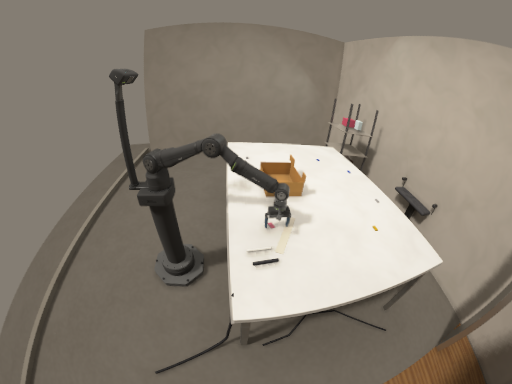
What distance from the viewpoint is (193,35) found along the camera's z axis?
8.574 ft

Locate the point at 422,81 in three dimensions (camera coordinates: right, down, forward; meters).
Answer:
(2.061, -1.368, 1.497)

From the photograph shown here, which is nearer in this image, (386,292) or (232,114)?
(386,292)

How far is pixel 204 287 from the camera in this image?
1.438 meters

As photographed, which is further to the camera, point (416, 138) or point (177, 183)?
point (177, 183)

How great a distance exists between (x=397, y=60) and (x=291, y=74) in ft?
6.646

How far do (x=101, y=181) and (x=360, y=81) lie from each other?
489.0 cm

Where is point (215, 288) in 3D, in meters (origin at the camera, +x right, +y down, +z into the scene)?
(-0.333, 0.793, 1.443)

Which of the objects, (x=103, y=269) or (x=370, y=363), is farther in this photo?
(x=103, y=269)

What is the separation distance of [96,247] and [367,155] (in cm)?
401.8

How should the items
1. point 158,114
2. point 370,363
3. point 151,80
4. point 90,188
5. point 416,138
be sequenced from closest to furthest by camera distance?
point 370,363 → point 416,138 → point 90,188 → point 151,80 → point 158,114

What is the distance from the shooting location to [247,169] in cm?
90.4

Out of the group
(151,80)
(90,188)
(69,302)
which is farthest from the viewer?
(151,80)

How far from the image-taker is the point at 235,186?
55.98 inches

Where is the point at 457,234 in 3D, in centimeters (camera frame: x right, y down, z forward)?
(212.0, 44.7, 122.0)

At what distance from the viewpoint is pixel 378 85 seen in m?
2.328

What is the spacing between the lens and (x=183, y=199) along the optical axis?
7.951ft

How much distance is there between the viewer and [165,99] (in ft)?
10.563

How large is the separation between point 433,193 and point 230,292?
2362 mm

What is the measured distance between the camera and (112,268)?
140.5 centimetres

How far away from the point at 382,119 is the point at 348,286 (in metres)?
2.704

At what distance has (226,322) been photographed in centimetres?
120.1

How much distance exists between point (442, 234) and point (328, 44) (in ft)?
12.494
